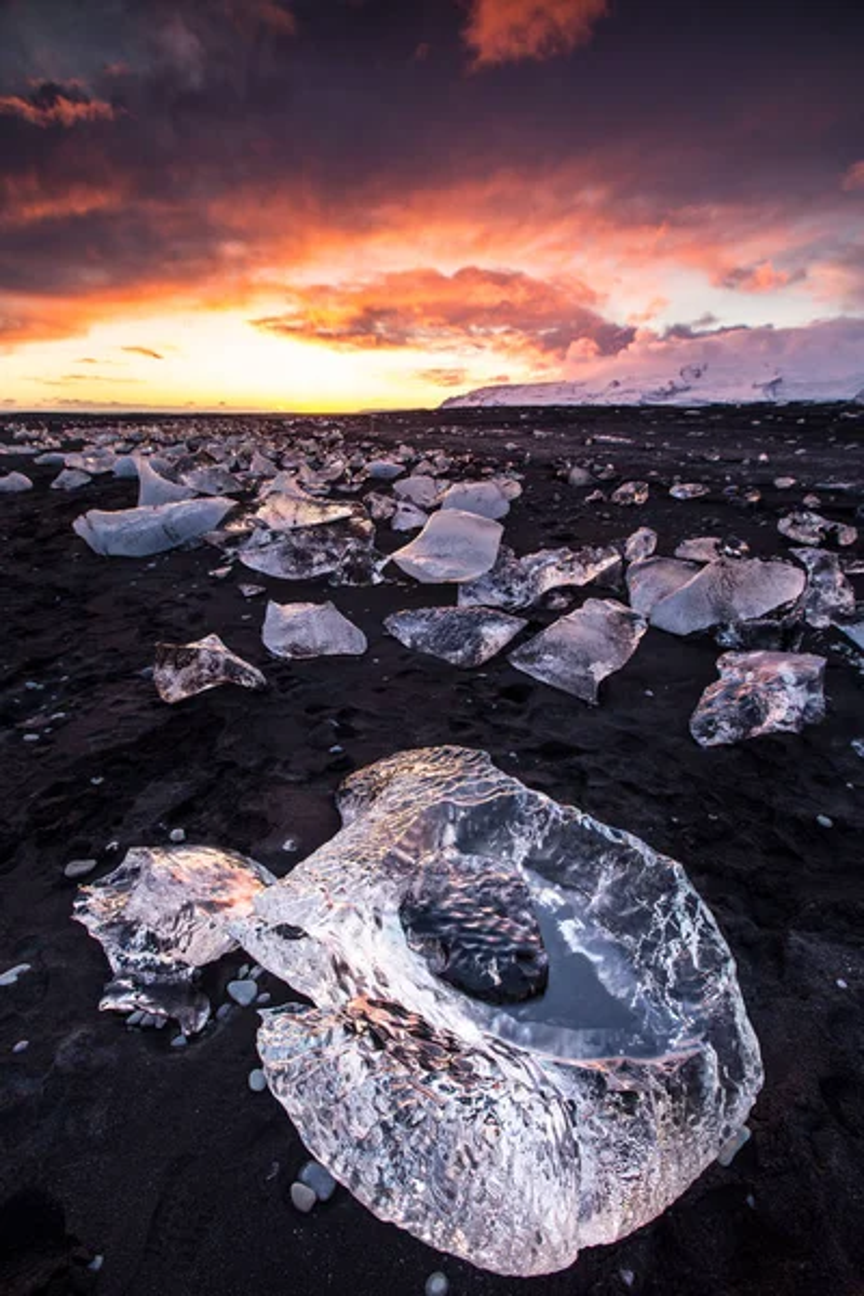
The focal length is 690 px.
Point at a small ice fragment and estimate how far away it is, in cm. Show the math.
Position in the image: (150, 525)
Opposite edges: (81, 536), (234, 506)
Size in the image = sqrt((234 - 81)**2 + (536 - 506)**2) = 156 px
Real size ~ 80.0 cm
Distance = focal length * real size / size in the image = 690 * 80.0 / 156 = 353.8 cm
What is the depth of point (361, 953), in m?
1.25
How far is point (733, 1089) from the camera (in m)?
1.15
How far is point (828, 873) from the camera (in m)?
1.54
